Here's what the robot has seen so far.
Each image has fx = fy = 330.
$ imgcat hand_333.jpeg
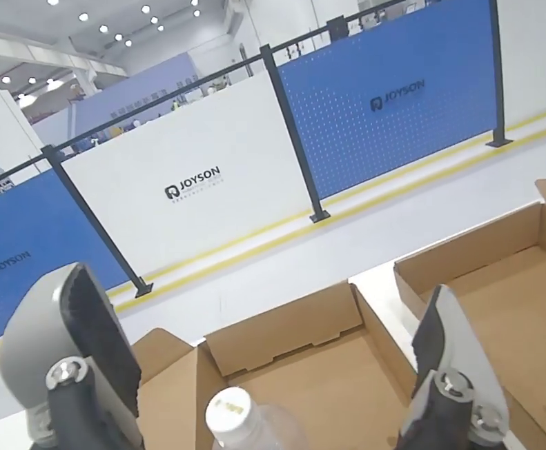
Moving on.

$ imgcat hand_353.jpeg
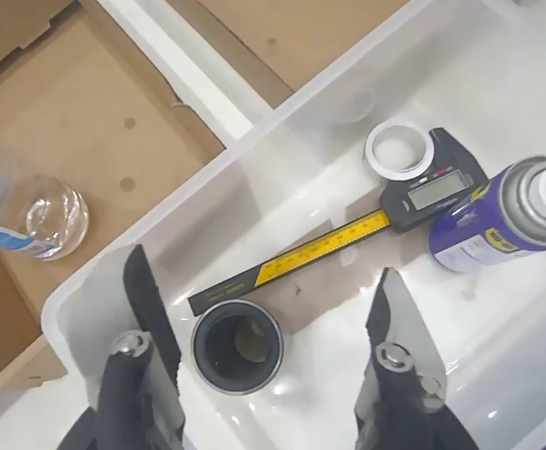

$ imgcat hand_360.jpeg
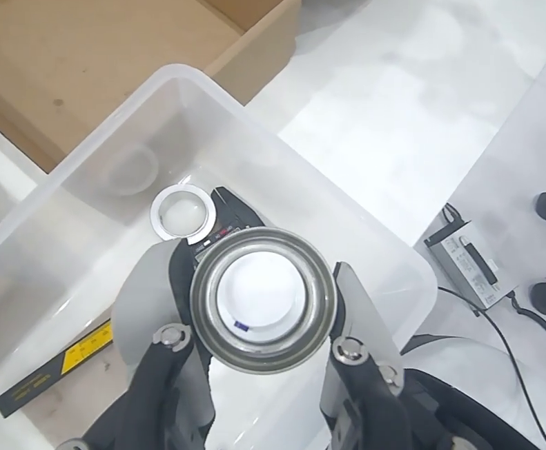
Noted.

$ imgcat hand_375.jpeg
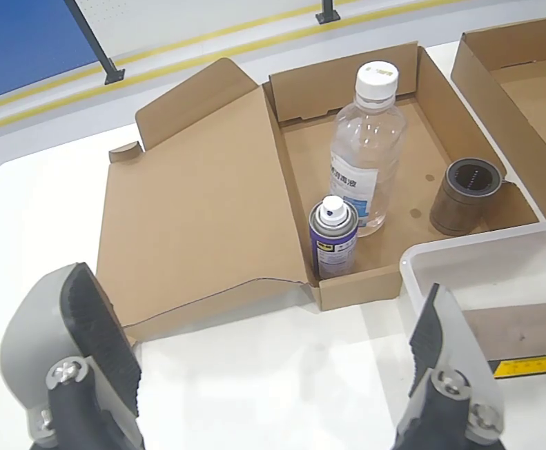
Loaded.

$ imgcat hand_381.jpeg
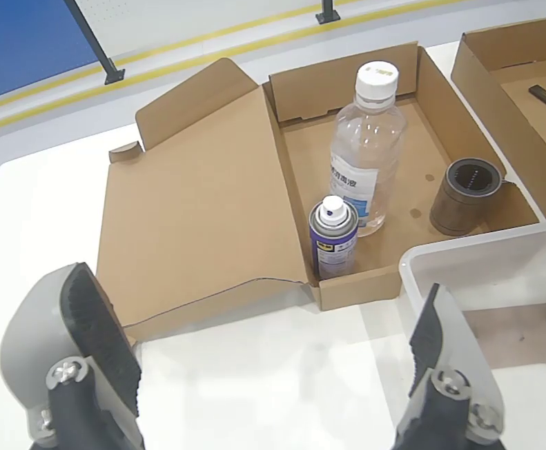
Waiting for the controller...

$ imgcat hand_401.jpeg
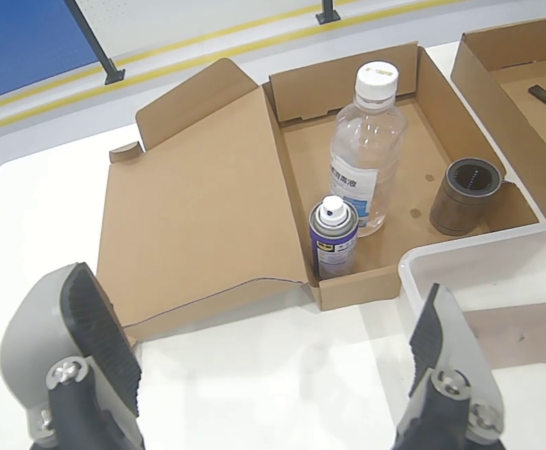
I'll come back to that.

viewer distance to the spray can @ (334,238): 1.0 ft
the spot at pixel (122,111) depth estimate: 7.1 ft
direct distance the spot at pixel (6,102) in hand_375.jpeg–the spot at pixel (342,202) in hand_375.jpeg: 10.2 ft
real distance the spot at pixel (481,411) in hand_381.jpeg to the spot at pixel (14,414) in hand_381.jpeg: 1.5 ft
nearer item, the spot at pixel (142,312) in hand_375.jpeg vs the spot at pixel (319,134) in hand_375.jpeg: the spot at pixel (142,312) in hand_375.jpeg
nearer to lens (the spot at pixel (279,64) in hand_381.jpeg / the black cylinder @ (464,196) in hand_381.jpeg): the black cylinder @ (464,196) in hand_381.jpeg
